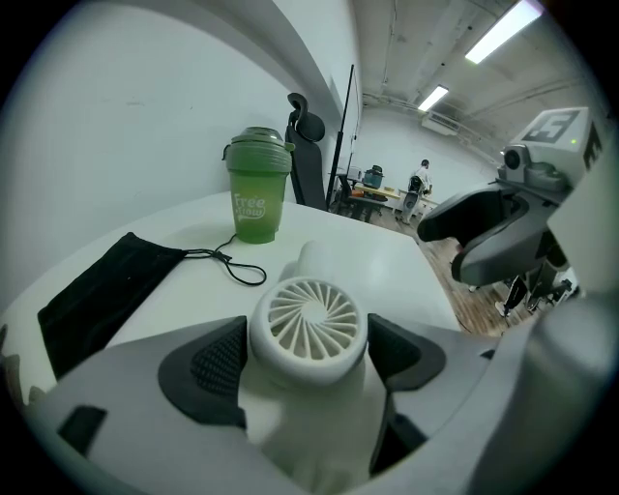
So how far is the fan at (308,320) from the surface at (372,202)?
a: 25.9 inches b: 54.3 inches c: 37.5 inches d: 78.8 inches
c

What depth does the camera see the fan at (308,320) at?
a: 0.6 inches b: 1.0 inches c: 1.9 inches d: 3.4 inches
d

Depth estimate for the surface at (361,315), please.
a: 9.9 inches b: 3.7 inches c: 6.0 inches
b

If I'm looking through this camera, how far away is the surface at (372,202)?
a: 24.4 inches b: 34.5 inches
b

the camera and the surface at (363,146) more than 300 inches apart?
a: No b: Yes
a

